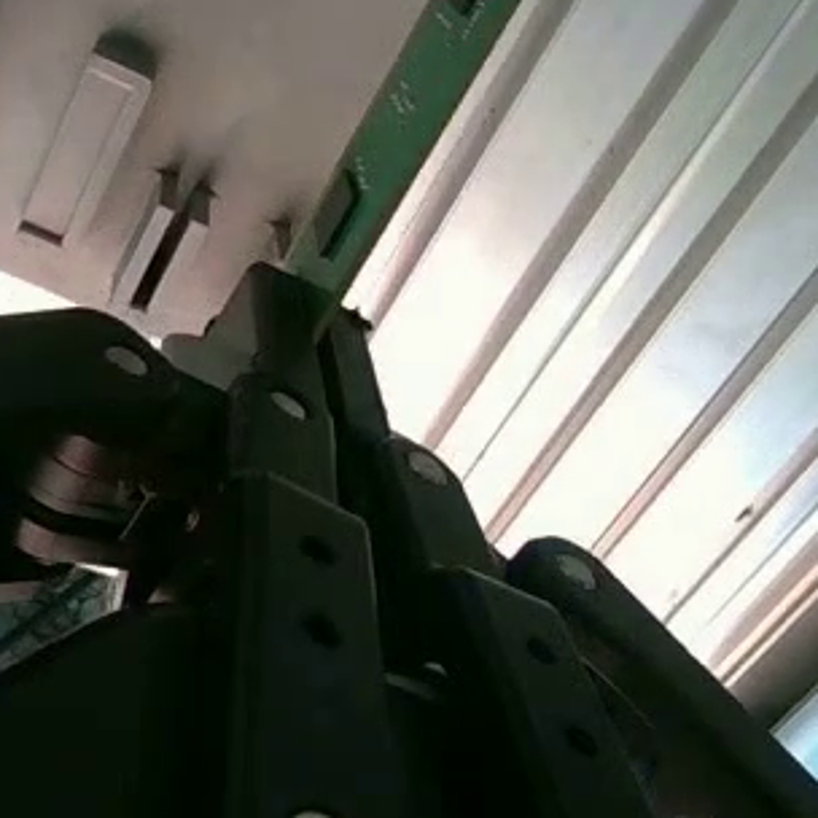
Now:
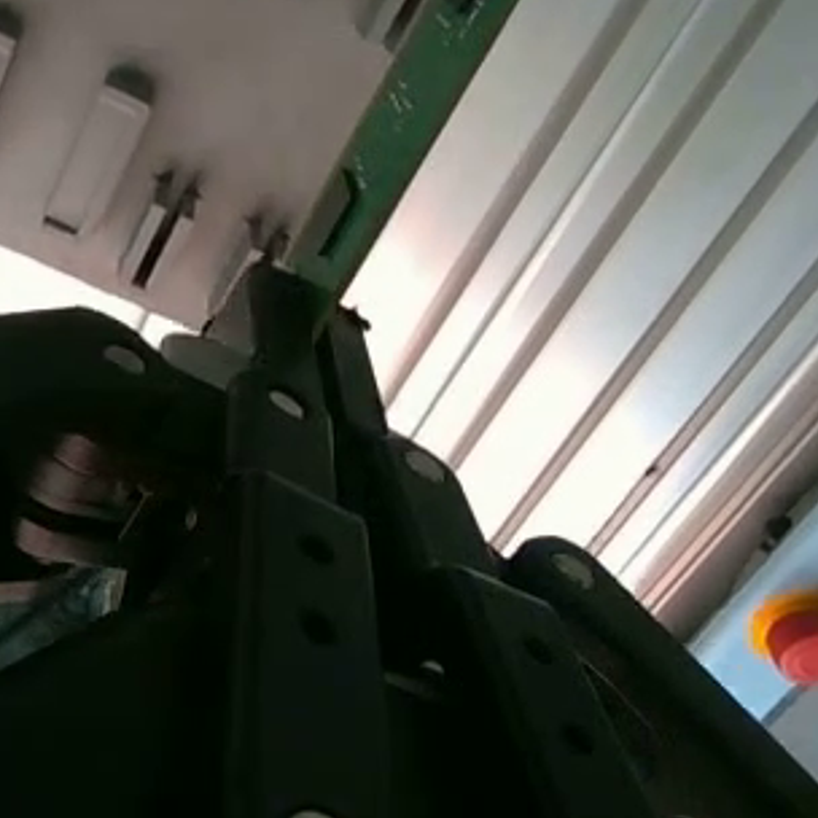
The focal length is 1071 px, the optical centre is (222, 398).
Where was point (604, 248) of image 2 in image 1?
[704, 254]
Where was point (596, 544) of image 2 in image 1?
[675, 600]
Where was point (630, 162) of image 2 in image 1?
[743, 149]
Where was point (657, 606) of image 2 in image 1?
[743, 668]
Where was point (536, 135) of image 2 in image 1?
[629, 116]
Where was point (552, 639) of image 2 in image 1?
on the gripper
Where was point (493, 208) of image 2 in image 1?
[572, 206]
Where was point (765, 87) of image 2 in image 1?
out of view
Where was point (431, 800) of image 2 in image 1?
on the gripper
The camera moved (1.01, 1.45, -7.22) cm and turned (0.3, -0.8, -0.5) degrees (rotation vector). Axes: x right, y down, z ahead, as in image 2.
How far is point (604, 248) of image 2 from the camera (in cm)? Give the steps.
In image 1: (704, 254)
Lens distortion: small
With the camera's turn undone = (704, 254) rotated by (-0.3, 0.8, 0.5) degrees = (723, 263)
Parallax in x = 723 - 604 = 119 px
Pixels from centre = 723 - 222 = 501 px
Depth = (focal length · move right - pixels from centre · move ahead) / parallax = (1071 · 1.01 - 501 · (-7.22)) / 119 = (1081.71 - (-3617.22)) / 119 = 4698.93 / 119 = 39.5 cm
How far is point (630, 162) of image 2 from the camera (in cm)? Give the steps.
In image 1: (743, 149)
Lens distortion: small
With the camera's turn undone = (743, 149) rotated by (-0.3, 0.8, 0.5) degrees = (763, 158)
Parallax in x = 763 - 630 = 133 px
Pixels from centre = 763 - 222 = 541 px
Depth = (focal length · move right - pixels from centre · move ahead) / parallax = (1071 · 1.01 - 541 · (-7.22)) / 133 = (1081.71 - (-3906.02)) / 133 = 4987.73 / 133 = 37.5 cm
